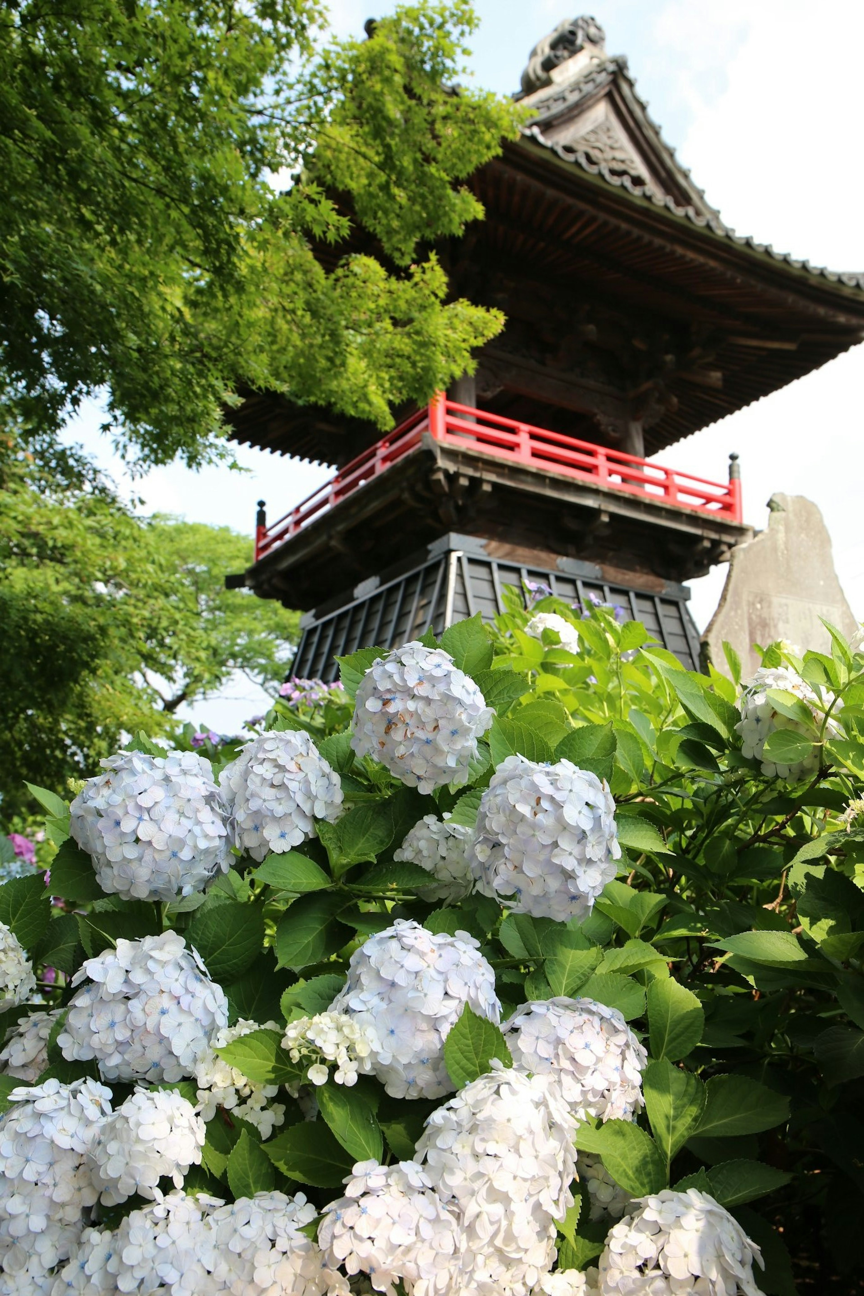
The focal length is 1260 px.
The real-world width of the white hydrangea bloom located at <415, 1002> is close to 14.5 cm.
